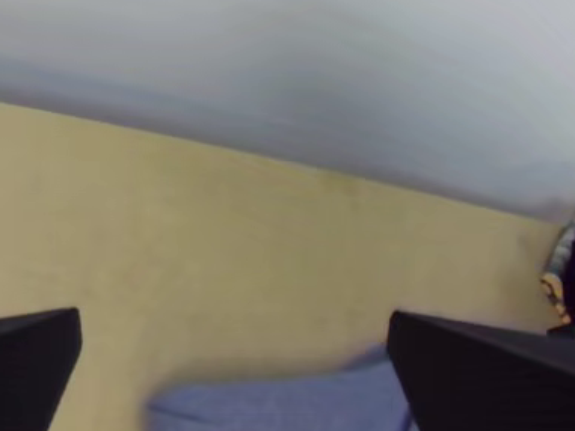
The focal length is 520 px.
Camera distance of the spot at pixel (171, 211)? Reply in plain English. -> It's roughly 42.9 centimeters from the lens.
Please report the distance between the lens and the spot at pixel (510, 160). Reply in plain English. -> I'd estimate 72.4 centimeters.
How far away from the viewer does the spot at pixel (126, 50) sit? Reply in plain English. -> Its depth is about 46.1 centimeters.
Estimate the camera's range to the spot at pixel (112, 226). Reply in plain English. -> 39.7 centimeters, roughly.
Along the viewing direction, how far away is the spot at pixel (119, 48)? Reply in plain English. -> 45.8 centimeters, roughly.
